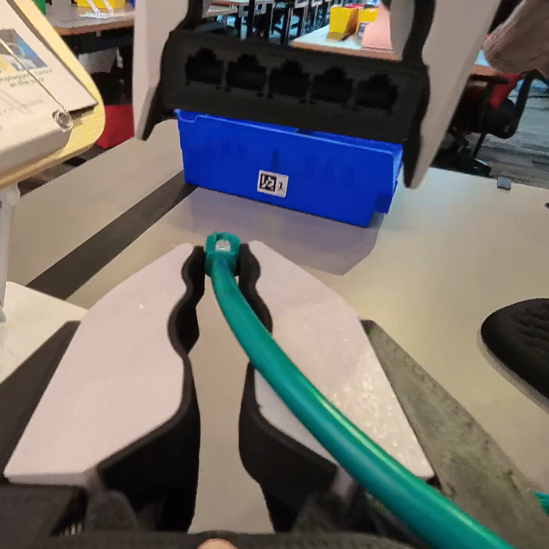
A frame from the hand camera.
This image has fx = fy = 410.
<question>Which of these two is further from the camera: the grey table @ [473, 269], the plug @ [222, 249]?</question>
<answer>grey table</answer>
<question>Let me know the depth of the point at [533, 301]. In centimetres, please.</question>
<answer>43.7</answer>
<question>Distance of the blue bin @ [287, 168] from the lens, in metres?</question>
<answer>0.533</answer>
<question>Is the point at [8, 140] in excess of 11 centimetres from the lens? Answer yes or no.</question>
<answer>yes</answer>
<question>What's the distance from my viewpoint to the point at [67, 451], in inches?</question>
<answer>2.4</answer>
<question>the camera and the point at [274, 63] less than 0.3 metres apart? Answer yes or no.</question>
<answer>yes</answer>
